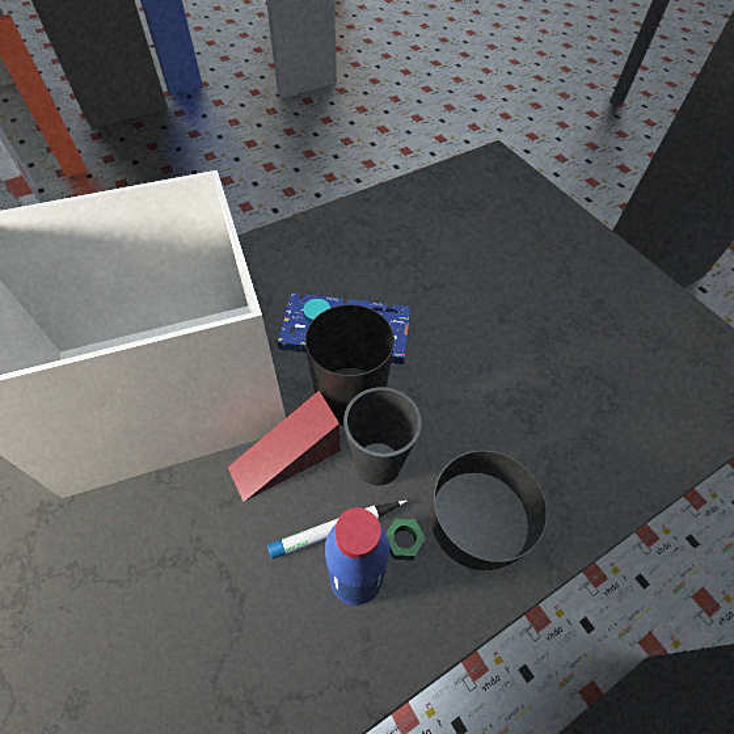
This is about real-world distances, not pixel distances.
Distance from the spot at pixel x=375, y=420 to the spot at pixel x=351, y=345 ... 94 millimeters
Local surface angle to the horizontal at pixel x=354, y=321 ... 88 deg
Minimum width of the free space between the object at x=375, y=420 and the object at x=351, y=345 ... 9 millimeters
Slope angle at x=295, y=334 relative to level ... 0 deg
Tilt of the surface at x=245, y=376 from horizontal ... 90 deg
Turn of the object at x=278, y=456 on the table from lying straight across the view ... 30 deg
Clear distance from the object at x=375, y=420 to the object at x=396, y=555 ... 37 millimeters
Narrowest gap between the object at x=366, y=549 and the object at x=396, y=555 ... 13 millimeters
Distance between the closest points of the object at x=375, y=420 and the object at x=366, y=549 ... 53 millimeters
